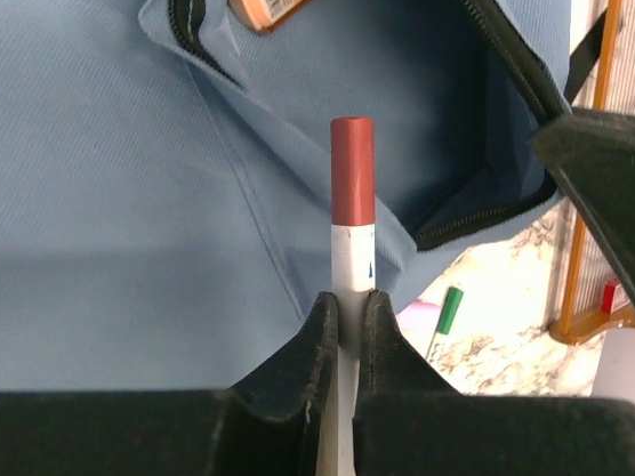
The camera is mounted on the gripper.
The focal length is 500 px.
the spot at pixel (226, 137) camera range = 18 cm
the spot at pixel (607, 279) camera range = 58 cm
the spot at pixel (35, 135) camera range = 15 cm
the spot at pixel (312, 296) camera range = 20 cm
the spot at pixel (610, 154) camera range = 14 cm
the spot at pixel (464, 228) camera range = 18 cm
